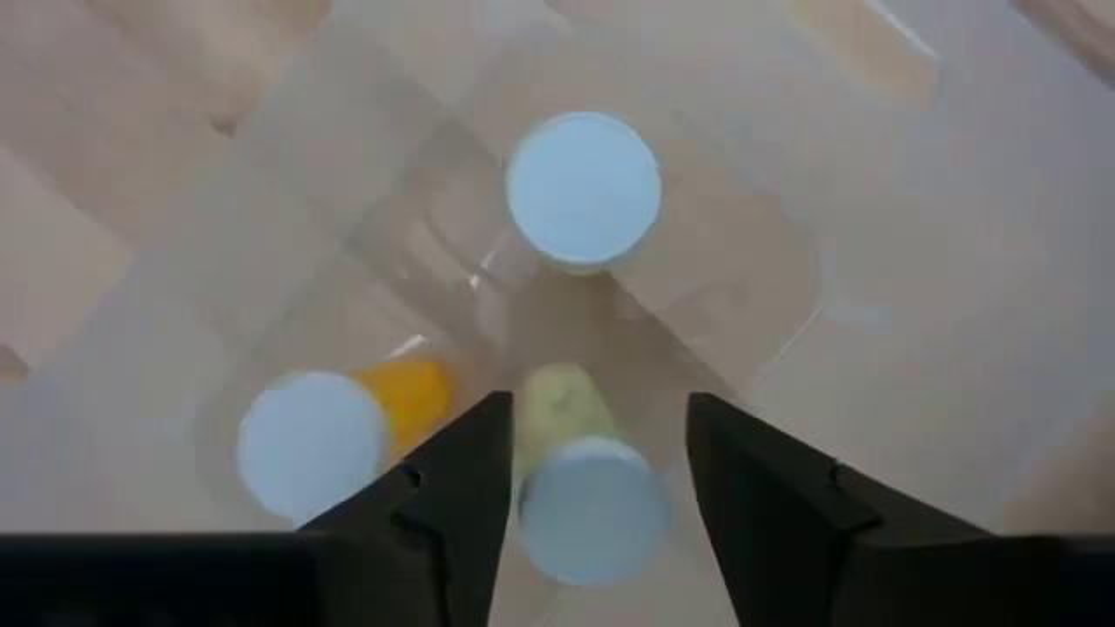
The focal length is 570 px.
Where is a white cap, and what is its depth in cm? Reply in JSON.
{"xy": [582, 171], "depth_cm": 9.8}
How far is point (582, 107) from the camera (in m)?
0.16
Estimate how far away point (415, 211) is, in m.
0.17
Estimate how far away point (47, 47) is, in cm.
16.6
